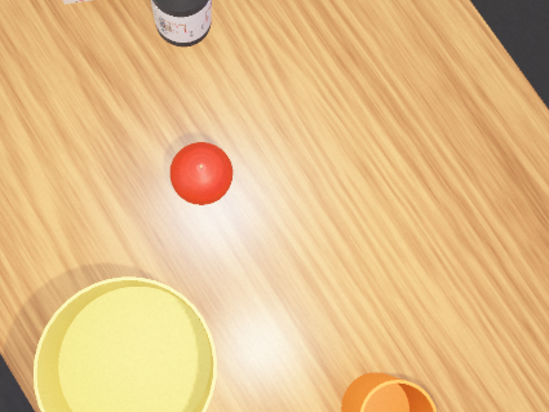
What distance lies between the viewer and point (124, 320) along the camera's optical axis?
823 millimetres

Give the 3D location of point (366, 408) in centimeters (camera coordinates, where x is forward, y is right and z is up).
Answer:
(83.1, 9.8, -21.6)

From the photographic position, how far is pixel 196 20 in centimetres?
80.7

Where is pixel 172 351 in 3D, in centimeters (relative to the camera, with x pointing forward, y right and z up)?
(82.3, -10.8, -15.4)

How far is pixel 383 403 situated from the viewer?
834 millimetres

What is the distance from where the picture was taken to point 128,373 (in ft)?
2.68

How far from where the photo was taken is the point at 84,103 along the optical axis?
85.6 centimetres

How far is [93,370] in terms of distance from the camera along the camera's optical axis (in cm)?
81.4

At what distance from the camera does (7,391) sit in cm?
139.2

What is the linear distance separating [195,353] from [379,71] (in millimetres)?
381

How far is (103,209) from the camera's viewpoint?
0.84 m

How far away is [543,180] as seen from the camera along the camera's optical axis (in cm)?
88.8

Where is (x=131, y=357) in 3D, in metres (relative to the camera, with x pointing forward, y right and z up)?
(0.819, -0.151, -0.159)
